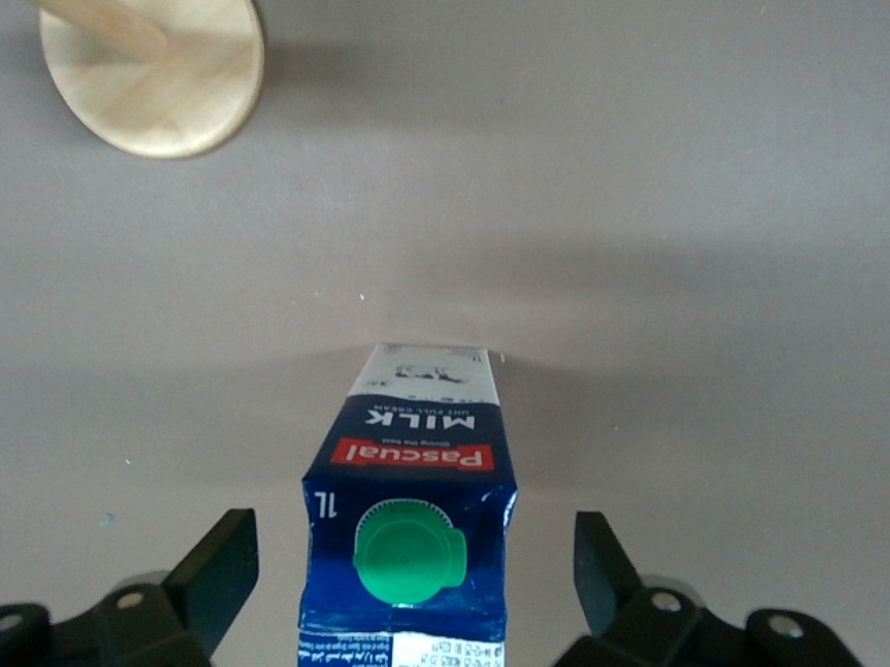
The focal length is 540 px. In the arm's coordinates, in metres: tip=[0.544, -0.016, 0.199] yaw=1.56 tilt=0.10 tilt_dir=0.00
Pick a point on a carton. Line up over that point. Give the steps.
Carton: at (409, 485)
Going straight down, the gripper lands at: (416, 536)
Offset right in the picture ≈ -0.003 m
Offset up in the picture ≈ 0.010 m
Picture right, in the arm's axes = (cos(yaw), sin(yaw)) = (cos(1.56), sin(1.56)) = (0.011, 1.000)
Picture up, in the arm's axes = (-sin(yaw), cos(yaw)) = (-1.000, 0.011)
Move = offset right * picture right + offset up * picture up = -0.003 * (0.011, 1.000) + 0.010 * (-1.000, 0.011) = (-0.010, -0.003) m
Target = tip + move = (0.544, -0.016) + (-0.010, -0.003) = (0.534, -0.019) m
Length of the move = sqrt((-0.010)^2 + (-0.003)^2) = 0.010 m
Lined up already (within 0.02 m)? 0.010 < 0.02, so yes
